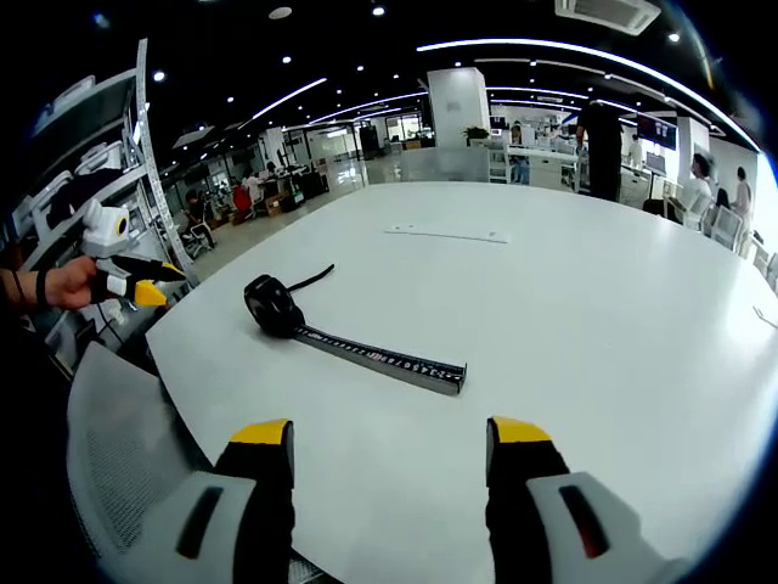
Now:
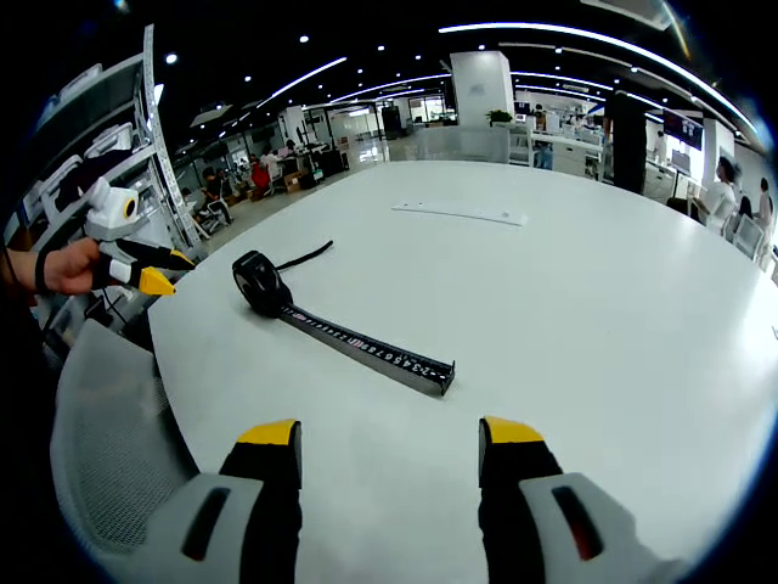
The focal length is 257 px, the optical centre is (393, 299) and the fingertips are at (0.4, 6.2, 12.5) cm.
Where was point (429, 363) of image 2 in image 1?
[444, 367]
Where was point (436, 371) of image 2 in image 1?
[451, 373]
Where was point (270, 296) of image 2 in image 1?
[284, 317]
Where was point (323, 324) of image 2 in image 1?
[340, 341]
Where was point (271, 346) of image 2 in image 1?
[286, 364]
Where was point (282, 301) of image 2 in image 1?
[295, 322]
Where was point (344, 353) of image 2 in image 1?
[365, 366]
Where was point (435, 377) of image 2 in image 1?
[451, 379]
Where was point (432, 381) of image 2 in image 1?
[449, 382]
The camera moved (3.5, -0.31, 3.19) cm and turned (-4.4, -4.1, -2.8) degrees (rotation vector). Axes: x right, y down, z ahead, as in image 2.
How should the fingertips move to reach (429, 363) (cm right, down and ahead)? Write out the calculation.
Same point in image 1: (444, 367)
Lens distortion: small
Corrected for the turn = (444, 367) rotated by (4.4, 4.1, 2.8) degrees = (459, 350)
Disparity in x = 459 - 429 = 30 px
Pixels from centre = 459 - 393 = 66 px
Depth = (focal length · move right - pixels from centre · move ahead) / disparity = (257 · 3.5 - 66 · 3.19) / 30 = (899.5 - 210.54) / 30 = 688.96 / 30 = 23.0 cm
Right of the camera = (x - centre x) · depth / focal length = (429 - 393) · 23.0 / 257 = 3.2 cm
Down from the camera = (y - centre y) · depth / focal length = (363 - 299) · 23.0 / 257 = 5.7 cm
From the fingertips = (right, down, depth) - fingertips = (3.2, 5.7, 23.0) - (0.4, 6.2, 12.5) = (2.8, -0.5, 10.5) cm
Is that point where the fingertips would close? no
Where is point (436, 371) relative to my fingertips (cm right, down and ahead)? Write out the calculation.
Same point in image 1: (451, 373)
Lens distortion: small
Corrected for the turn = (451, 373) rotated by (4.4, 4.1, 2.8) degrees = (466, 356)
Disparity in x = 466 - 436 = 30 px
Pixels from centre = 466 - 393 = 73 px
Depth = (focal length · move right - pixels from centre · move ahead) / disparity = (257 · 3.5 - 73 · 3.19) / 30 = (899.5 - 232.87) / 30 = 666.63 / 30 = 22.2 cm
Right of the camera ≈ 3.8 cm
Down from the camera ≈ 6.4 cm
From the fingertips = (right, down, depth) - fingertips = (3.8, 6.4, 22.2) - (0.4, 6.2, 12.5) = (3.4, 0.2, 9.7) cm
Is that point where the fingertips would close? no
